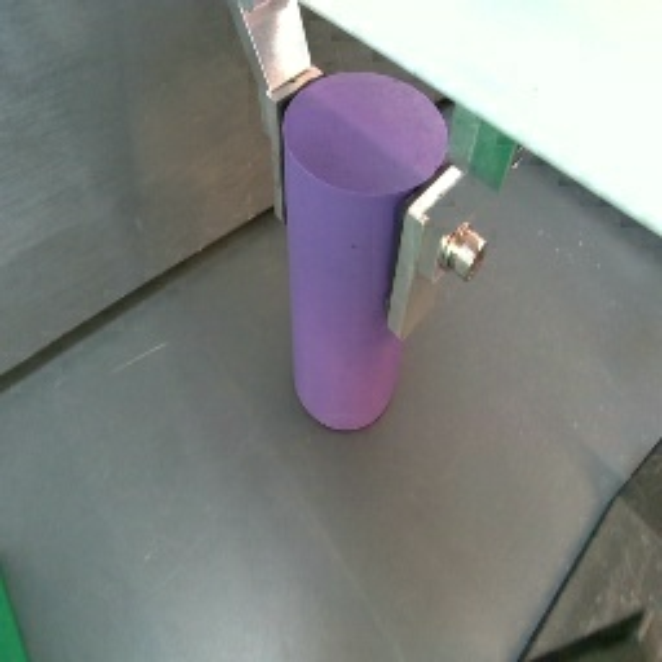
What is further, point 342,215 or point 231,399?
point 231,399

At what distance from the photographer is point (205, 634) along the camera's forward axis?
148 mm

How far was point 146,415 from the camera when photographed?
7.53 inches

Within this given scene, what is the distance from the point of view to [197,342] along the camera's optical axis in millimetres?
211

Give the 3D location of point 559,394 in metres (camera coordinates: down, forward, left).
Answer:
(0.022, 0.197, -0.116)

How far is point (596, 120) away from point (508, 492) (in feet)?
0.464

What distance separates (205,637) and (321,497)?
5.9cm

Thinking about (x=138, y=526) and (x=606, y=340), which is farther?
(x=606, y=340)

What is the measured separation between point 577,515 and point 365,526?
0.294ft

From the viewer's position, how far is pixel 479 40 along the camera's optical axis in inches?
2.71

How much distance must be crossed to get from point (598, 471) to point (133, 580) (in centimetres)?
19.9

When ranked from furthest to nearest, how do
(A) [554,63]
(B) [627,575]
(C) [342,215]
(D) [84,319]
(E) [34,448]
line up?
(D) [84,319] → (E) [34,448] → (B) [627,575] → (C) [342,215] → (A) [554,63]

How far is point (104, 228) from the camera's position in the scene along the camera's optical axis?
0.210 m

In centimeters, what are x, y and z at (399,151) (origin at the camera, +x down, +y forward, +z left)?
(-4.1, 12.1, -2.3)

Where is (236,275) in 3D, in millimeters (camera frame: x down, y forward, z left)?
(-25, 235, 50)

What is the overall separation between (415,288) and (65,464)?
16.2 cm

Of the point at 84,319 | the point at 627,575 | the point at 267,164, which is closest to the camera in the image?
the point at 627,575

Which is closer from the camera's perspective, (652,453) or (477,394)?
(652,453)

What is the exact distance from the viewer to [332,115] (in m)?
0.129

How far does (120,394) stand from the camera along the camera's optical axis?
197 millimetres

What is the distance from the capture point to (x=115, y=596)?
0.154 m

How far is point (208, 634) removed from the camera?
14.8 centimetres

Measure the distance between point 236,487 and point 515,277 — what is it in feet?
0.580
